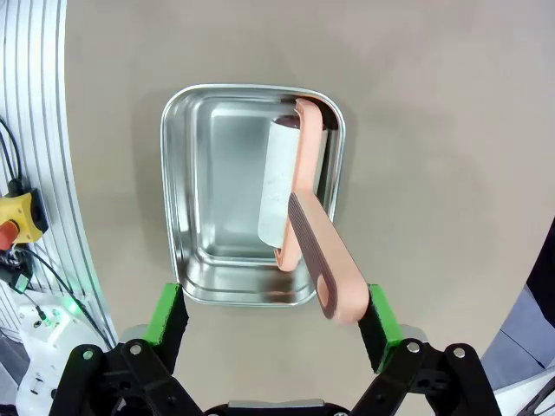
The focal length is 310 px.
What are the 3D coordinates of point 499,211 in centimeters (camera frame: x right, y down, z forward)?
(26.0, -0.4, 30.6)

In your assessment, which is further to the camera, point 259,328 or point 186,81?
point 259,328

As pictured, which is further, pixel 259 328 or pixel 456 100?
pixel 259 328

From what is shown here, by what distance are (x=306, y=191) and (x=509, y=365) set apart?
93.36 inches

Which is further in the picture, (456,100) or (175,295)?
(456,100)

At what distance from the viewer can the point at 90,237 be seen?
299 millimetres

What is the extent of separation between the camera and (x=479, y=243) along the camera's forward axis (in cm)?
32.5

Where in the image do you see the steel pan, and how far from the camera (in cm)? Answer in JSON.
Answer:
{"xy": [225, 190], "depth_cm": 28.3}

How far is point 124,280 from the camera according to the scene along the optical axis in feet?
1.07

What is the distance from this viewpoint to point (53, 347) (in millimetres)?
454

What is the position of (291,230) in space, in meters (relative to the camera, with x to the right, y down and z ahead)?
(0.010, 0.011, 0.235)

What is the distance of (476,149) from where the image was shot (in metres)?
0.27

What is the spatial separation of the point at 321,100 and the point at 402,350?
6.36 inches

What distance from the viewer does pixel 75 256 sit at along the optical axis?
0.48 meters

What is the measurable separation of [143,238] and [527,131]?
43.6 centimetres

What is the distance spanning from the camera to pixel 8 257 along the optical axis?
452 millimetres

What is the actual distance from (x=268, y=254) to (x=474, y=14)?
31.9cm

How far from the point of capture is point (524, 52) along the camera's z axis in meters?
0.22
